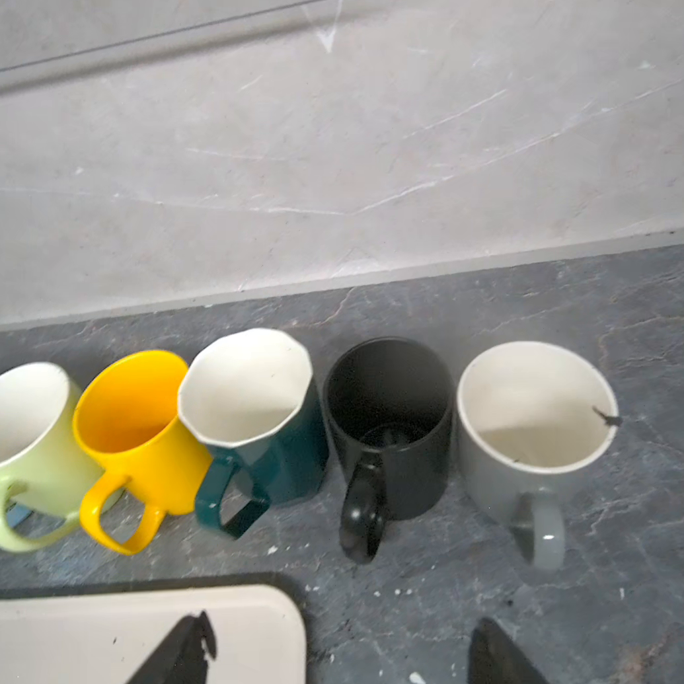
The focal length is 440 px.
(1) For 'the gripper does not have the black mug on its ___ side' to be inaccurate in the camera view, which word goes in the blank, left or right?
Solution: Right
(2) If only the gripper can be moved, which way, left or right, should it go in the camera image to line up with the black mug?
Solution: Right
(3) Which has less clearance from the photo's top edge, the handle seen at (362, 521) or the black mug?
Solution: The black mug
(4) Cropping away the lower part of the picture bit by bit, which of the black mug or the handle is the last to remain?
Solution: The black mug
